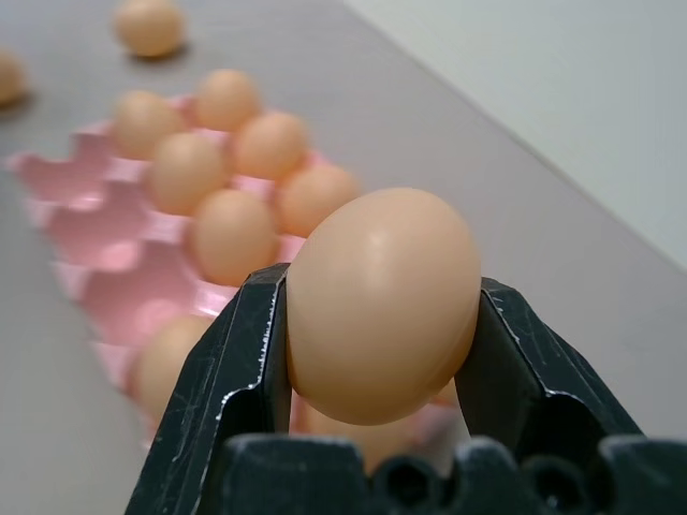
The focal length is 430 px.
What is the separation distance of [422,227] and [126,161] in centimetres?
19.9

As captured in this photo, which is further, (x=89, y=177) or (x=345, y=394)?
(x=89, y=177)

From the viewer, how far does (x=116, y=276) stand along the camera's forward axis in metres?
0.189

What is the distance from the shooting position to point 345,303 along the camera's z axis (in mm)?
70

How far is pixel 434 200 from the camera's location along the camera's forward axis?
84 mm

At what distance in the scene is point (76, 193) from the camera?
22.3 cm

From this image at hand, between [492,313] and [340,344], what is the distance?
27 millimetres

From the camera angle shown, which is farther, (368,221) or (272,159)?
(272,159)

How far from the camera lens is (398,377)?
0.232ft

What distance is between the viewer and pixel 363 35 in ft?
1.227

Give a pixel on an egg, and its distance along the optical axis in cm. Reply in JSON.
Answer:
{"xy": [382, 300], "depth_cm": 6.9}

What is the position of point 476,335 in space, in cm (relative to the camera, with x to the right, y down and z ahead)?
(2.5, 1.4, 7.8)

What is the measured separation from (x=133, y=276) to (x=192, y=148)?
0.068 meters

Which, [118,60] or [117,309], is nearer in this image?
[117,309]

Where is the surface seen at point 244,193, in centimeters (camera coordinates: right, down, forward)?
(-4.4, -2.9, 19.7)

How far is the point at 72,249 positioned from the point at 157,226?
47 mm

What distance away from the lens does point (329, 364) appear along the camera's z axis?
0.071m

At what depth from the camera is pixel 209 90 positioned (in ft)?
0.809
